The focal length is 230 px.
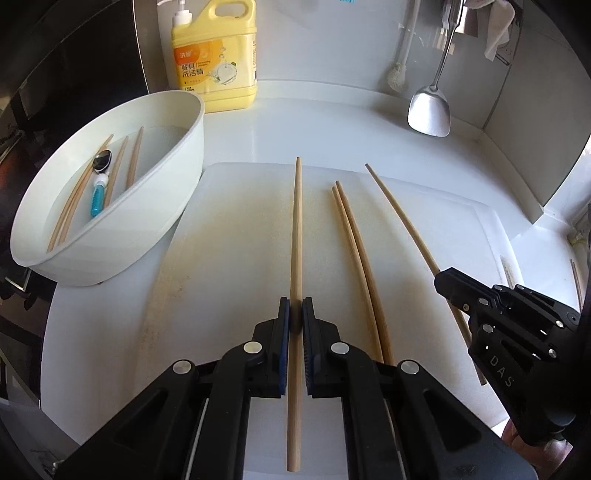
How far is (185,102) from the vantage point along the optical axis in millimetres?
222

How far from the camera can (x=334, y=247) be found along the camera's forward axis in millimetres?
178

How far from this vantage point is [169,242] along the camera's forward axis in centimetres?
18.0

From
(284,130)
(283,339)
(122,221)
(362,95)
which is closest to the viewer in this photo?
(283,339)

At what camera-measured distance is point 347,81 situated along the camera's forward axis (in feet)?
1.130

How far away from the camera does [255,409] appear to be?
0.111 m

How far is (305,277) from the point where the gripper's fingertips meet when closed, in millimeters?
35

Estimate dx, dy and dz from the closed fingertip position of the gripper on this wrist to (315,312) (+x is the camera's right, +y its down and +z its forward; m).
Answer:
(0.014, 0.010, 0.018)

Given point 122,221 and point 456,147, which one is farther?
point 456,147

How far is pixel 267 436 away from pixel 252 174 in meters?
0.227

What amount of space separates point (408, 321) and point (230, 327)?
127 millimetres

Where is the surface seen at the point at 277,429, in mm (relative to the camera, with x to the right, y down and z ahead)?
(-11, 112, 105)

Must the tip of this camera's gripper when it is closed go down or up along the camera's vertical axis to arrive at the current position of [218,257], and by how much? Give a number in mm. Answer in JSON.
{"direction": "up", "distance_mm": 26}

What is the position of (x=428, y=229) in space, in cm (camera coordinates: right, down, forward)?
(13.2, -1.6, 19.6)

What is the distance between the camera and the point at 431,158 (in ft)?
0.950

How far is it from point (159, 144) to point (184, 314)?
0.228 m

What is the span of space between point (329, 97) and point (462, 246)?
354 mm

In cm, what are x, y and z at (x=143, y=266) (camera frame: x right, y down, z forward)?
(-13.4, 1.8, 16.8)

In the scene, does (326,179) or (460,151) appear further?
(460,151)

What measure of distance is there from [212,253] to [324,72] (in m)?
0.390

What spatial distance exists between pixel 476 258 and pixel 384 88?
364 mm

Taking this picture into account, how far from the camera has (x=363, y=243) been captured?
18.1 centimetres

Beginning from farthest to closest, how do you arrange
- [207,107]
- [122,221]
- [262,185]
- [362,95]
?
[362,95]
[207,107]
[262,185]
[122,221]

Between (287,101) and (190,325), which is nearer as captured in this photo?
(190,325)

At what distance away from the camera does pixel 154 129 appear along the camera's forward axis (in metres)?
0.260

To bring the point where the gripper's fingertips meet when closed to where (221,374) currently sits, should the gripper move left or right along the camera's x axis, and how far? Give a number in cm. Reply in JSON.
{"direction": "left", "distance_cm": 2.3}

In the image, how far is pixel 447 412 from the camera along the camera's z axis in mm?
41
